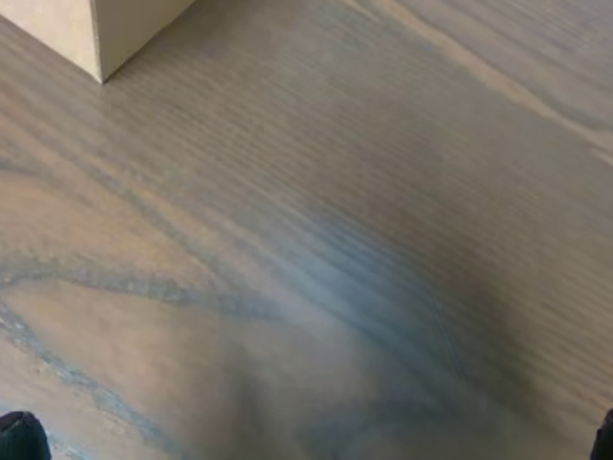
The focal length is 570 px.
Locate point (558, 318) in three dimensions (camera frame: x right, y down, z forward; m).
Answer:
(0.119, 0.042, 0.263)

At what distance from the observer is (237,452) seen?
0.666 ft

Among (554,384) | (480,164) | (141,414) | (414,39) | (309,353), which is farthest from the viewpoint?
(414,39)

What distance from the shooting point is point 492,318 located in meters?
0.253

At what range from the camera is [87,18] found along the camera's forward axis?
22.5cm

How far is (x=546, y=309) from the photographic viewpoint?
263mm

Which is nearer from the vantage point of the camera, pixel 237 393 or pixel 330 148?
pixel 237 393

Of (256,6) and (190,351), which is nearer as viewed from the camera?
(190,351)

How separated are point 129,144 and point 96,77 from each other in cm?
3.7

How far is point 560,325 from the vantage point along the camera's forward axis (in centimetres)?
26.1

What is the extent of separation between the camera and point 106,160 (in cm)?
23.9

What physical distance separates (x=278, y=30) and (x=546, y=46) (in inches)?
6.65

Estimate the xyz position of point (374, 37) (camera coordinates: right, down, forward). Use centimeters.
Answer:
(3.7, -10.5, 31.0)

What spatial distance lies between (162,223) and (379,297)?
0.097 m

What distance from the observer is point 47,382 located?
0.647 feet

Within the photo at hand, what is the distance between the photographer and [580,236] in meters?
0.287

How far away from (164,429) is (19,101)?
0.150 metres

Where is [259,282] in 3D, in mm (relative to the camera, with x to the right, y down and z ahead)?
(-19, 22, 233)

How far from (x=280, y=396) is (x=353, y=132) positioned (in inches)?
5.22

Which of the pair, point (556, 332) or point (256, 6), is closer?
point (556, 332)

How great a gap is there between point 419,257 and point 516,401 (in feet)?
0.246

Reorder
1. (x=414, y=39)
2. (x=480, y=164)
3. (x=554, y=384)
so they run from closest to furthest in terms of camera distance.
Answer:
(x=554, y=384), (x=480, y=164), (x=414, y=39)

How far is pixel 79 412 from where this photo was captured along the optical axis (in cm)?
19.6
